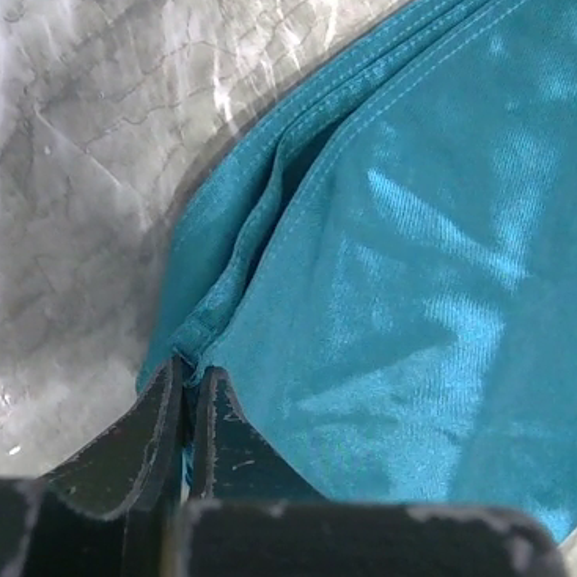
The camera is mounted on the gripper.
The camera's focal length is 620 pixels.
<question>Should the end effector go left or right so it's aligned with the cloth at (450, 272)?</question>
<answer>Right</answer>
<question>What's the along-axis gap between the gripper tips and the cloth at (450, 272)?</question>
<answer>2.5 inches</answer>
